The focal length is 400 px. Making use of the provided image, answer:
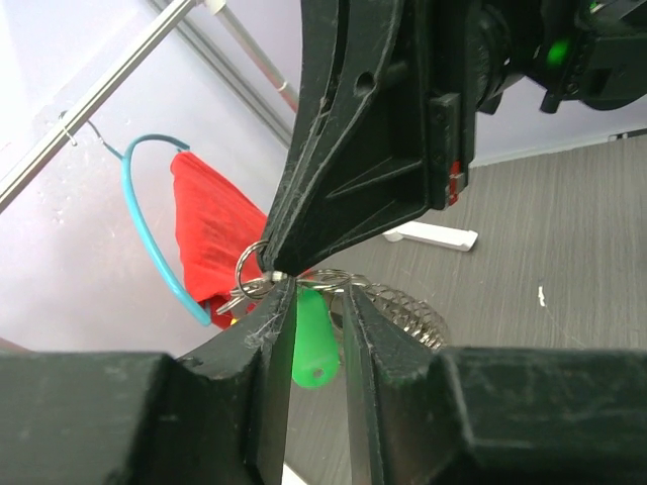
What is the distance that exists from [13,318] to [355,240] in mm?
645

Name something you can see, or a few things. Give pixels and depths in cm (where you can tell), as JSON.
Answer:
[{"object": "coiled metal spring", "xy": [414, 308]}, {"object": "green tag", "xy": [311, 338], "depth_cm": 15.3}, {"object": "keyring", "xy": [329, 275]}]

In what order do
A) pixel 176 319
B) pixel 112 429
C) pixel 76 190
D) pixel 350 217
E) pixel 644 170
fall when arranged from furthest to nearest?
pixel 176 319, pixel 76 190, pixel 644 170, pixel 350 217, pixel 112 429

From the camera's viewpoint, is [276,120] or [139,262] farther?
[276,120]

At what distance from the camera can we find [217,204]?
562 mm

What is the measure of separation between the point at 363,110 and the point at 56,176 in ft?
2.178

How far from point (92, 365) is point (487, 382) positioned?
36 mm

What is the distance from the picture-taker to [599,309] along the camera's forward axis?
19.57 inches

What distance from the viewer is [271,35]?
754 mm

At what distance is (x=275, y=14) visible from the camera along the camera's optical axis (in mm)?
711

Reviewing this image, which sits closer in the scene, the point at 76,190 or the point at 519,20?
the point at 519,20

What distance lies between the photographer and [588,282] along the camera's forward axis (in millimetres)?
523

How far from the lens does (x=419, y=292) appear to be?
686 mm

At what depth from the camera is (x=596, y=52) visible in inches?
7.57

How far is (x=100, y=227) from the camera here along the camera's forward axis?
67.6 centimetres

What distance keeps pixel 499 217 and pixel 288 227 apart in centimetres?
60.9

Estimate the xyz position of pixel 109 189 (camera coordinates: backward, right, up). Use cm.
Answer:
(-68.8, -37.7, 9.6)

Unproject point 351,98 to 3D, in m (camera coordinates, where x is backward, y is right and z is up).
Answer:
(-0.146, 0.010, 0.054)
